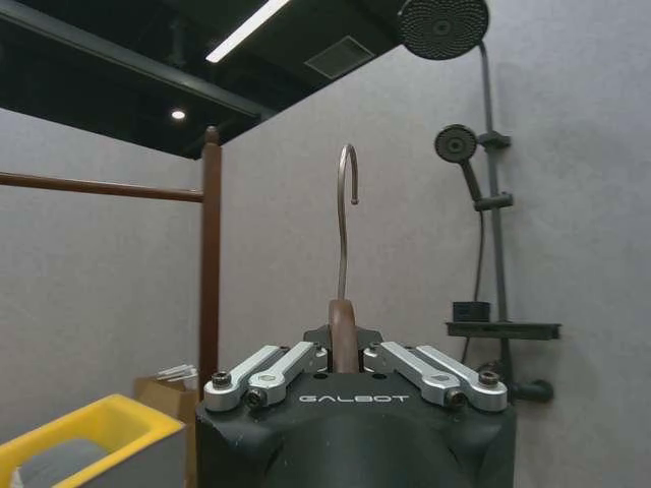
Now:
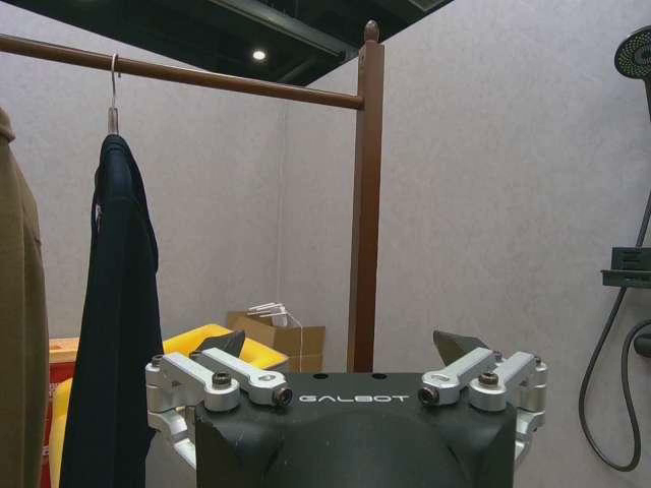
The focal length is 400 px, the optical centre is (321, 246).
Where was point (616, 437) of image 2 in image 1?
out of view
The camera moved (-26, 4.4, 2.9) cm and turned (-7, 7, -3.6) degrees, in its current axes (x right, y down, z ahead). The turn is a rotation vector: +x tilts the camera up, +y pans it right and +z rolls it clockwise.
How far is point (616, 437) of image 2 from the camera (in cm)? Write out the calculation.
In image 1: out of view, so can't triangulate
Depth by eye ≈ 72.7 cm
